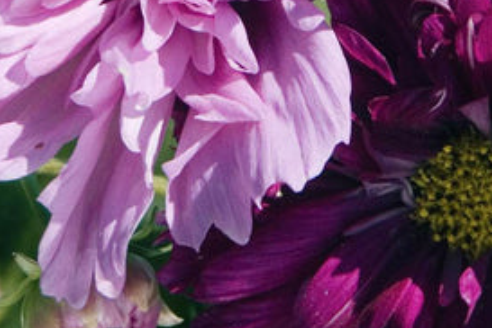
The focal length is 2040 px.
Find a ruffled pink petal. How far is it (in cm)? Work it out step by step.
Pixel: (98, 206)
Opposite edges: (65, 300), (118, 96)
Size in the image = √((118 − 65)² + (300 − 96)²) = 211 px
Real size ≈ 2.2 cm
Depth = focal length × real size / size in the image = 2040 × 2.2 / 211 = 21.3 cm
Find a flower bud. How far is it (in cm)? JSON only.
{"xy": [109, 314], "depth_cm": 23.1}
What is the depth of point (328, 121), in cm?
20.6
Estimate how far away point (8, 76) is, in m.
0.214
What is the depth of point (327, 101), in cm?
20.7
